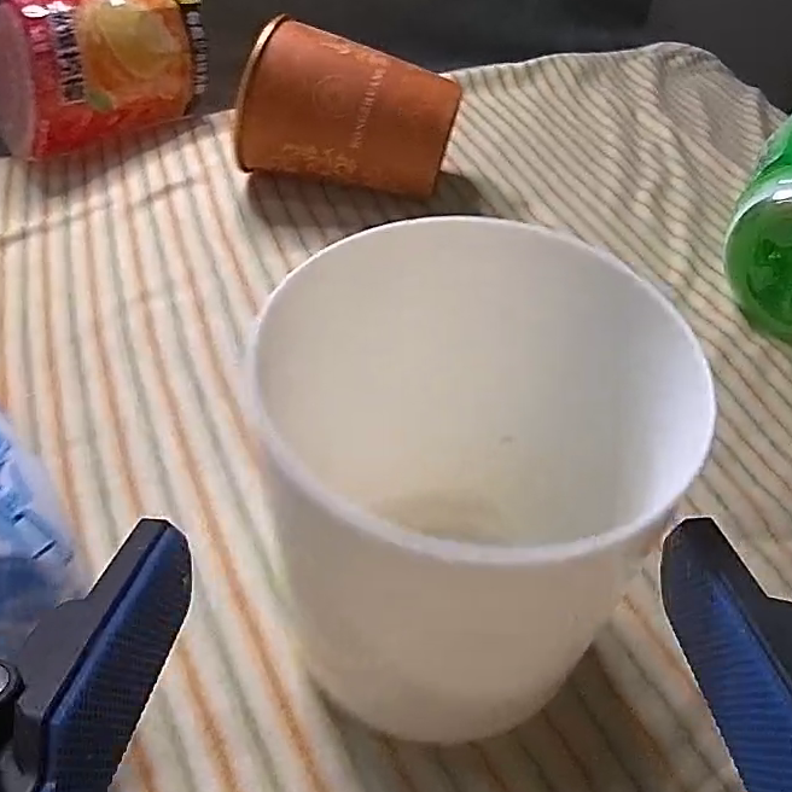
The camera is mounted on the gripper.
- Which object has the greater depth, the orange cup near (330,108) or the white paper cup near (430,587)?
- The orange cup.
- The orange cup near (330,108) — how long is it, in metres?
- Around 0.087 m.
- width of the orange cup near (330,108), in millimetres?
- Around 57 mm.
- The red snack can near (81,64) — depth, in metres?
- Around 0.292 m.
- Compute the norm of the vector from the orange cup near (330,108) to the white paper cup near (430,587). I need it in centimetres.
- Around 23.1 cm.
